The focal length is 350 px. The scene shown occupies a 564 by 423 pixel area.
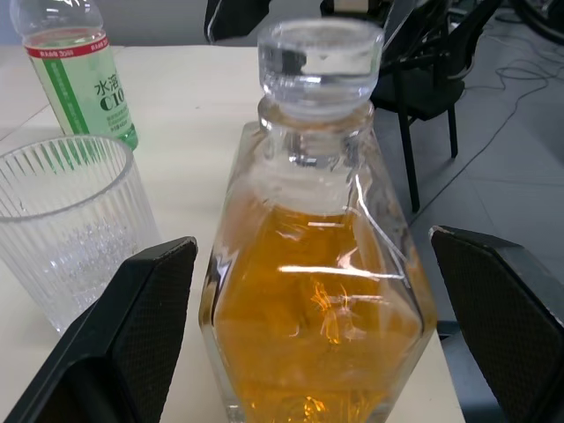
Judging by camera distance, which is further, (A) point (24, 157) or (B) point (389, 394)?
(A) point (24, 157)

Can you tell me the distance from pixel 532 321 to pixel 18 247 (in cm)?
16.8

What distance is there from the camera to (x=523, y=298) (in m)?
0.064

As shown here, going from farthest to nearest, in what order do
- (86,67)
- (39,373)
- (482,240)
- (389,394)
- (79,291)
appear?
(86,67)
(79,291)
(389,394)
(482,240)
(39,373)

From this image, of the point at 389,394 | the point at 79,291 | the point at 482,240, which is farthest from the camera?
the point at 79,291

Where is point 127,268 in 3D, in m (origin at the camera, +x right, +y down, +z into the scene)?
(-0.032, 0.012, 0.072)

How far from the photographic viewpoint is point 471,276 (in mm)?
80

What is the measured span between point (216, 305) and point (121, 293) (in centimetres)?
3.4

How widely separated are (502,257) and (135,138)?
0.347 metres

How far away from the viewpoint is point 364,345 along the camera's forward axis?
0.300 feet

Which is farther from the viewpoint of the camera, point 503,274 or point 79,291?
point 79,291

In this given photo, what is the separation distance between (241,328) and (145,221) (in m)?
0.100

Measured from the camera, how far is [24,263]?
144 mm

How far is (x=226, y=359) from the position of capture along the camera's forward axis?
0.098 metres

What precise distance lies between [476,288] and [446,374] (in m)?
0.125

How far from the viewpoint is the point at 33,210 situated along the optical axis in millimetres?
171

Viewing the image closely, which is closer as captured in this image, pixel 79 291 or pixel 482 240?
pixel 482 240

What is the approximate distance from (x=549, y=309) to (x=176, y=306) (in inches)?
2.94

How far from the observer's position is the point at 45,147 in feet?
0.570

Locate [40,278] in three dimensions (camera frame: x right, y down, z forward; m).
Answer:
(-0.104, 0.029, 0.151)

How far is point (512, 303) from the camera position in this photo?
6.6 centimetres

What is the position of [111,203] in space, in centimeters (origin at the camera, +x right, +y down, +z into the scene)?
(-7.1, -0.3, 14.6)

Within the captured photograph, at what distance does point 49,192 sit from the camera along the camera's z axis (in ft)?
0.585
